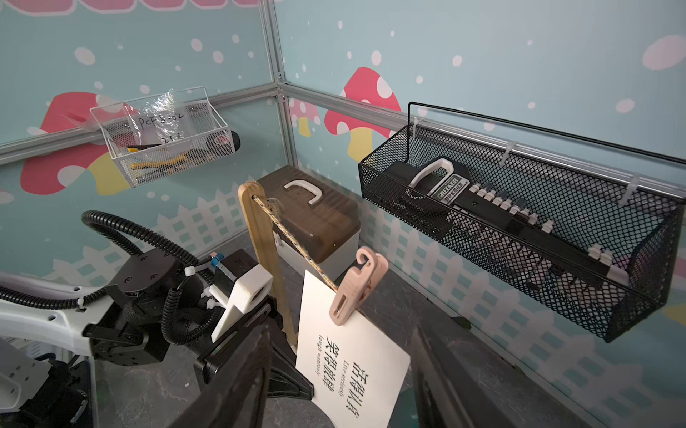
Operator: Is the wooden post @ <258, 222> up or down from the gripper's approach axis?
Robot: down
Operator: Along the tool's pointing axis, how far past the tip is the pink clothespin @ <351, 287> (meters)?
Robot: approx. 0.065 m
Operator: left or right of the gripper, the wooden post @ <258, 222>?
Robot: left
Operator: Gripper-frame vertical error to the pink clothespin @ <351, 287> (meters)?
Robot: down by 0.034 m
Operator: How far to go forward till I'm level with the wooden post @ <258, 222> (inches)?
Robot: approx. 7.6 in
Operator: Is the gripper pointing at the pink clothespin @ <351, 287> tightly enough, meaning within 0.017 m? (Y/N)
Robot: N
